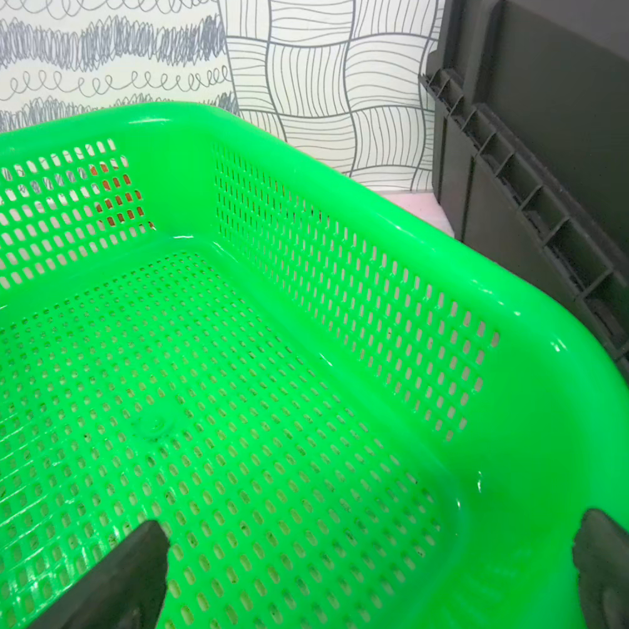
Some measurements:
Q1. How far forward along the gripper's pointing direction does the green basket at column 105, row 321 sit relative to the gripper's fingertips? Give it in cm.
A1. 18.7 cm.

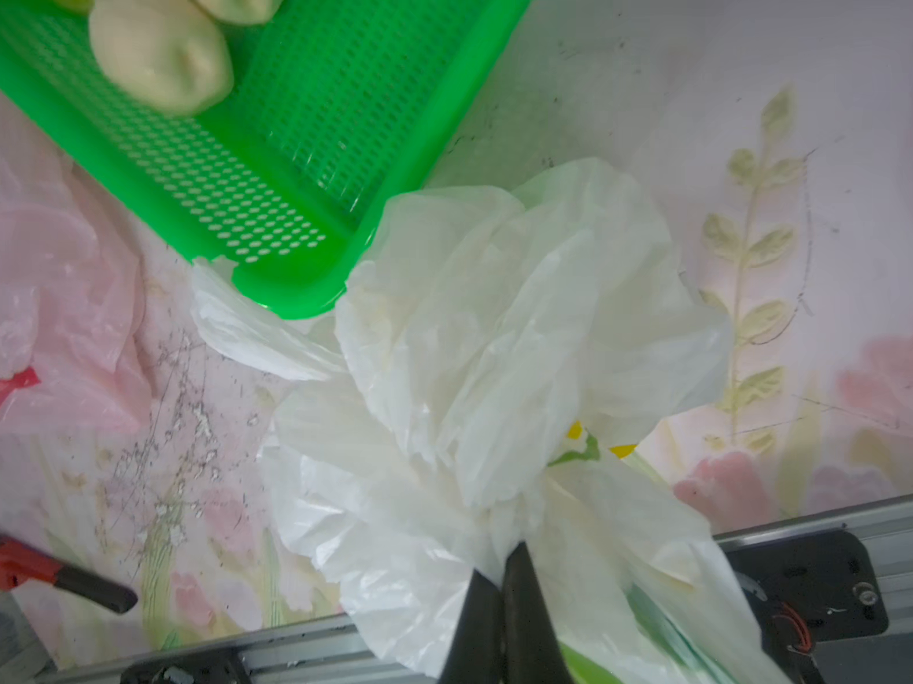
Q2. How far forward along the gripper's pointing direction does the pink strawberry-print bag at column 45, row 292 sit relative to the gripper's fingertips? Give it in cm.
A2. 20.9 cm.

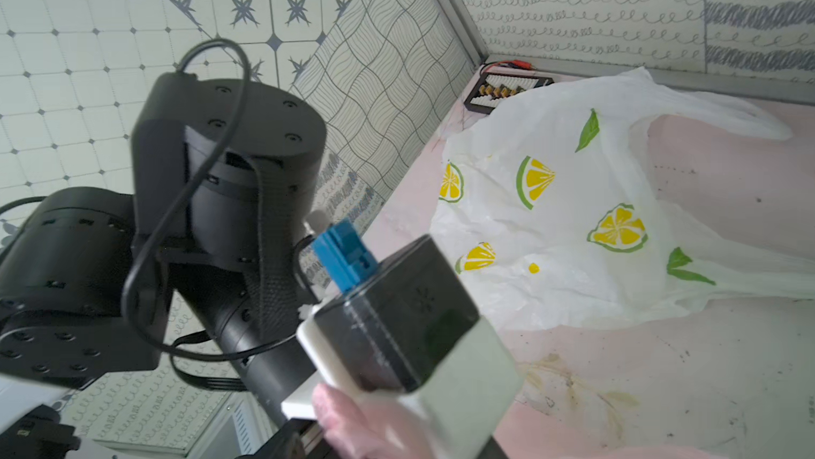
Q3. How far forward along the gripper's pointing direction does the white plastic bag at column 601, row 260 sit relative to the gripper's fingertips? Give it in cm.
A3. 25.6 cm.

